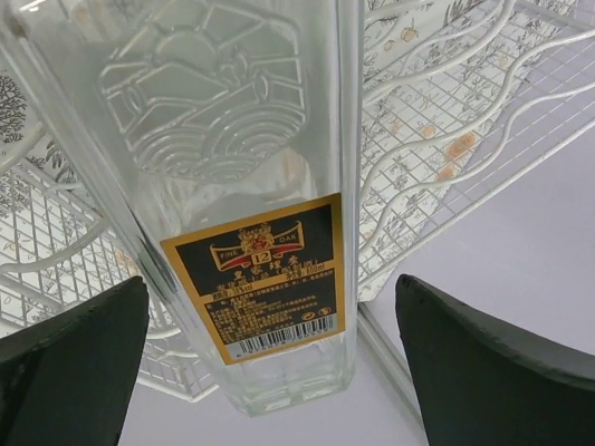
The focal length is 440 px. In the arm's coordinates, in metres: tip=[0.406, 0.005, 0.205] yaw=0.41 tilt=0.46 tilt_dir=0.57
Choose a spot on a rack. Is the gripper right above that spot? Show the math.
Rack: pixel (16, 246)
Where the gripper would land: (132, 60)
Offset right in the image: about -0.115 m
Offset up in the image: about -0.117 m
Image right, in the arm's axes = (cos(yaw), sin(yaw)) = (cos(0.41), sin(0.41)) = (0.917, 0.399)
Image up, in the arm's axes = (-sin(yaw), cos(yaw)) = (-0.399, 0.917)
Move = offset right * image right + offset up * image up = -0.115 * (0.917, 0.399) + (-0.117) * (-0.399, 0.917) = (-0.059, -0.153) m
Goal = tip + move = (0.406, 0.005) + (-0.059, -0.153) = (0.347, -0.148) m
Length of the move = sqrt((-0.059)^2 + (-0.153)^2) = 0.164 m
Lined up (within 0.02 m)? 0.164 >= 0.02, so no
